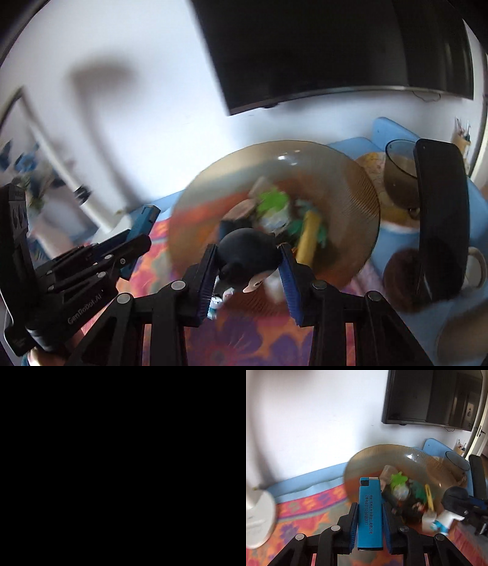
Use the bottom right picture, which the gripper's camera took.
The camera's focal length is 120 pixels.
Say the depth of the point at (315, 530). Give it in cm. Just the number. 18.7
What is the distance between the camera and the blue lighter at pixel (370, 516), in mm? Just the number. 102
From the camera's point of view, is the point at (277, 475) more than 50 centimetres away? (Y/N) N.
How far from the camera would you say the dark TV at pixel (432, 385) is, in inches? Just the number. 9.0
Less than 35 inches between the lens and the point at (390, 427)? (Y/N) Y.
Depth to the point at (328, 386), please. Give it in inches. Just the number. 8.5
